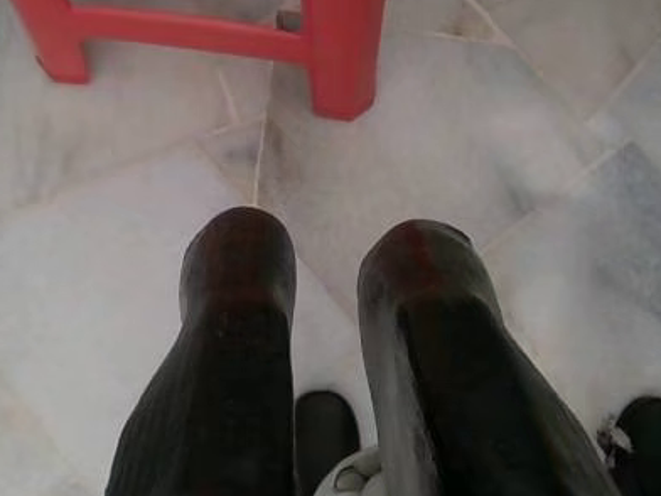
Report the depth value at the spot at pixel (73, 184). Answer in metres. 0.648 m
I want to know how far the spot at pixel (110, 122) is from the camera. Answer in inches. 26.0 in
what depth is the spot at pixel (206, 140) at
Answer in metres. 0.663 m
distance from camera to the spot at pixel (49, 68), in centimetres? 63.5 cm
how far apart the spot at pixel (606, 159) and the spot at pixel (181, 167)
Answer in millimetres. 419 mm
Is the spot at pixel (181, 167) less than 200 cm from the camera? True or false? true
